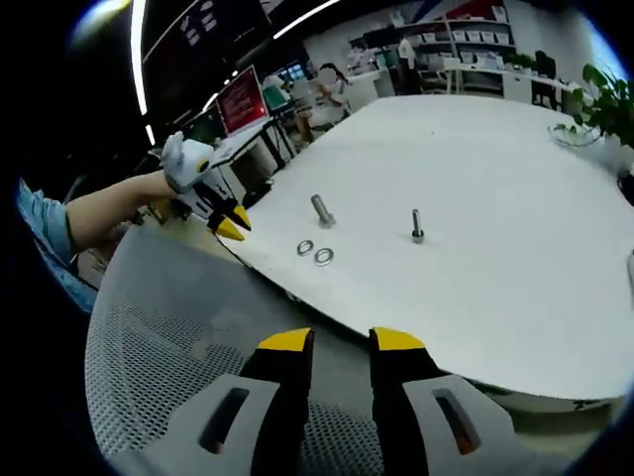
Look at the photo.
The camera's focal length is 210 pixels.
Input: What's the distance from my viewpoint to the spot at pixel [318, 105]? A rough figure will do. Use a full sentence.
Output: From the lens, the spot at pixel [318, 105] is about 2.48 meters away.
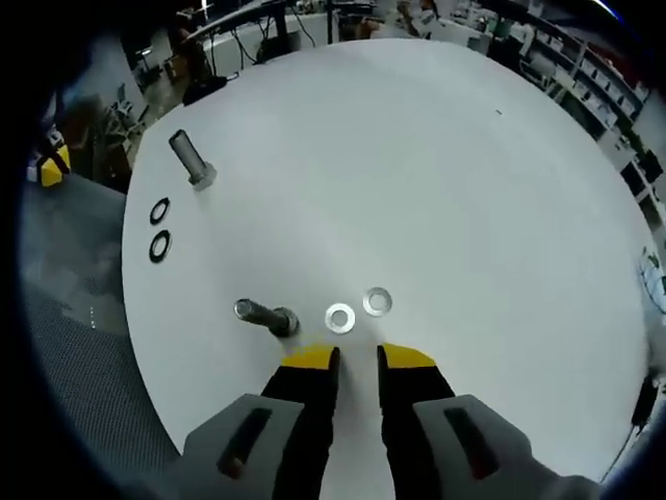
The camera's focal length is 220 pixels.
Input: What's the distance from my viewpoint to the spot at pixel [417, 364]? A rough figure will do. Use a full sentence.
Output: From the lens, the spot at pixel [417, 364] is about 0.08 meters away.
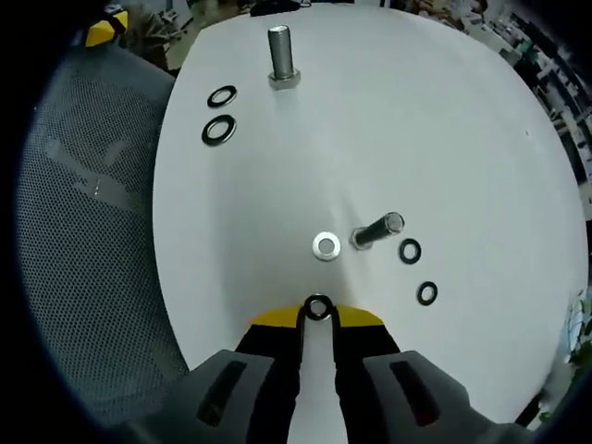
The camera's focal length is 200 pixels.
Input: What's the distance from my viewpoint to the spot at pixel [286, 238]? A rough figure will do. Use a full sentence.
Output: From the lens, the spot at pixel [286, 238] is about 0.14 meters away.
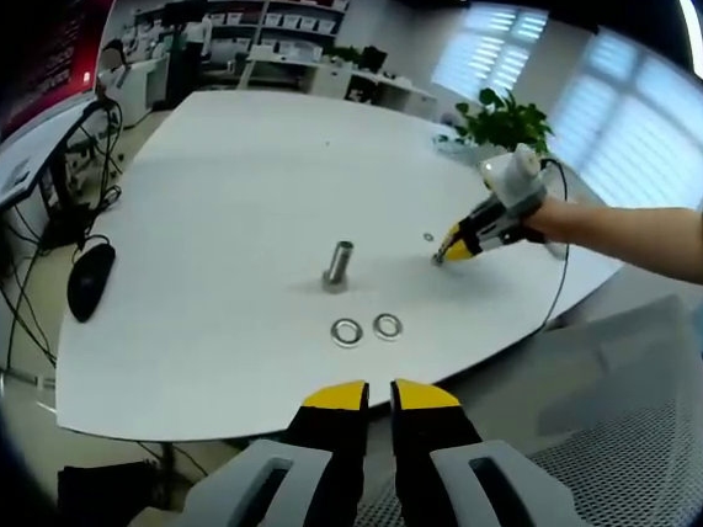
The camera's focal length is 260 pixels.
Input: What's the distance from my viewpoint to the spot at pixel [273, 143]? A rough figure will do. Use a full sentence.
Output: From the lens, the spot at pixel [273, 143] is about 0.56 meters away.
